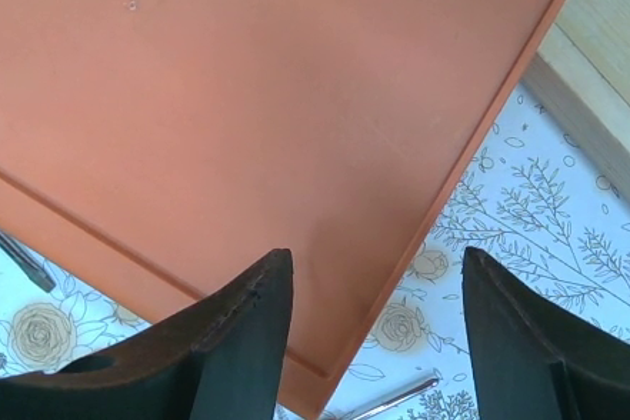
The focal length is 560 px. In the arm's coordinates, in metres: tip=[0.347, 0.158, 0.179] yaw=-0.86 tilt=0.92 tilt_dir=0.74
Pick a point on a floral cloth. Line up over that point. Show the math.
Floral cloth: at (532, 203)
Spot straight below the gripper: (380, 255)
Gap right in the picture ≈ 0.077 m
Gap up in the picture ≈ 0.019 m
Picture right, in the arm's axes = (cos(yaw), sin(yaw)) = (cos(-0.86), sin(-0.86)) = (0.652, -0.758)
Picture up, in the arm's axes = (-sin(yaw), cos(yaw)) = (0.758, 0.652)
Move = gap right × picture right + gap up × picture up = 0.077 × (0.652, -0.758) + 0.019 × (0.758, 0.652) = (0.065, -0.046) m
Goal = tip + move = (0.347, 0.158) + (0.065, -0.046) = (0.412, 0.112) m
Length of the move = √(0.065² + (-0.046)²) = 0.080 m
Lined up to begin with (within 0.02 m)? 0.080 ≥ 0.02, so no
